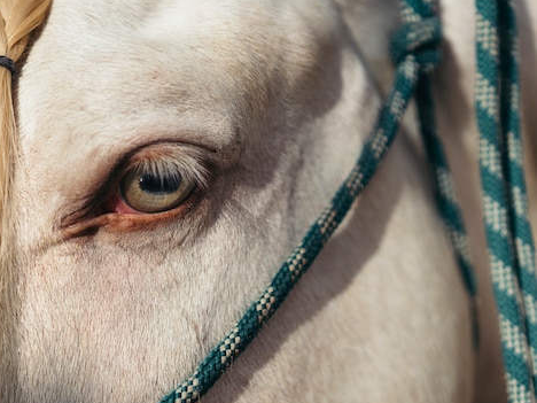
I'm about to grab the rope knot. How wide is it? Probably around 2cm.
Along the viewing direction, how far away is the rope knot? The rope knot sits about 47cm away.
